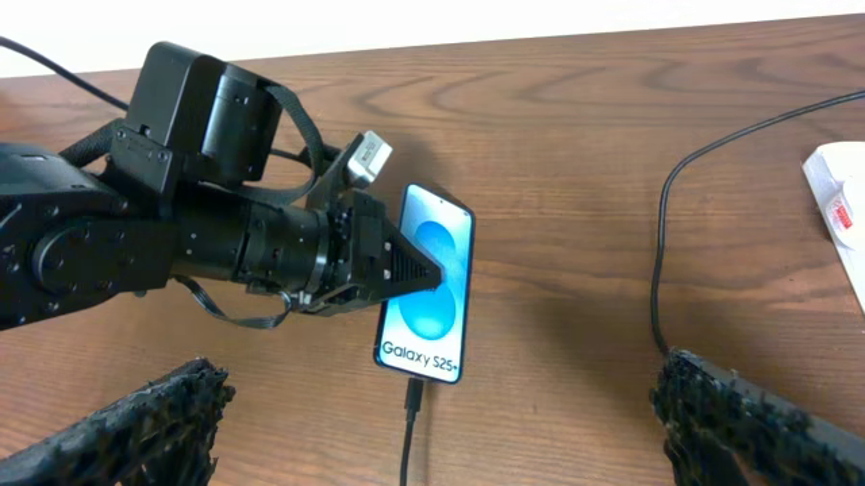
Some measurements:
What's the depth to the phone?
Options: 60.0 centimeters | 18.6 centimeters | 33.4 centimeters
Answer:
33.4 centimeters
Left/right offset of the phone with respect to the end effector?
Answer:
0.6 centimeters to the left
